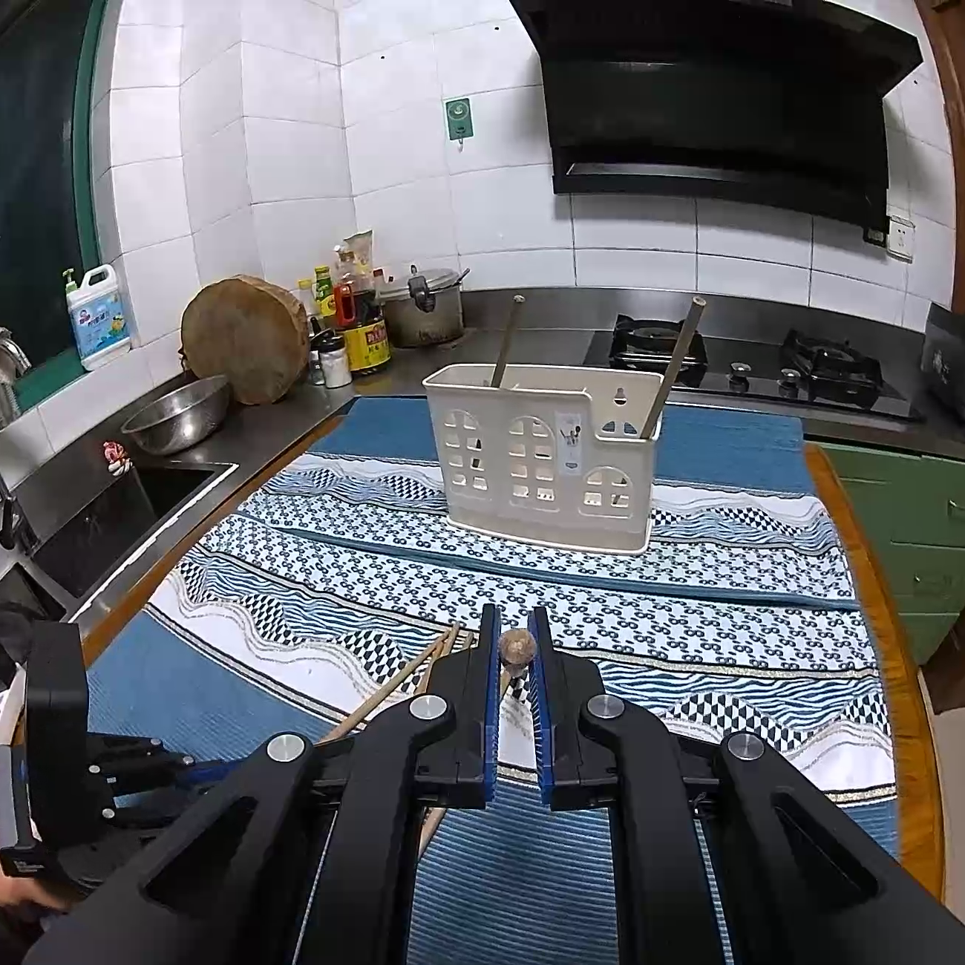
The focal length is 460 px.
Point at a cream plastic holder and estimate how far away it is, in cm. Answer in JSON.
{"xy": [547, 461], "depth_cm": 36.2}
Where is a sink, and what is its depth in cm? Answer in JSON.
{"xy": [131, 513], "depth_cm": 69.3}
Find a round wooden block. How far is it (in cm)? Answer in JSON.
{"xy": [246, 338], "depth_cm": 83.0}
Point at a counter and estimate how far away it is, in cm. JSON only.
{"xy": [287, 416], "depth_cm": 83.3}
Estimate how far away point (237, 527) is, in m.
0.474
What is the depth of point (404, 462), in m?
0.572
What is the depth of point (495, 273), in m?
1.172
